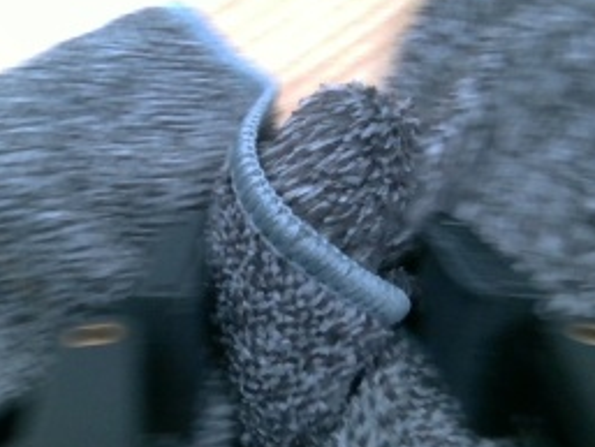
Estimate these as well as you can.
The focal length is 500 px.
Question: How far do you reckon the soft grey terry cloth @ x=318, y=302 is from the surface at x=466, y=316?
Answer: 2.1 centimeters

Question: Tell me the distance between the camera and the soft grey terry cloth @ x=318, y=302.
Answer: 7.4 centimeters

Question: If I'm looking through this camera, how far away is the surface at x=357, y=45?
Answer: 14.8 centimeters

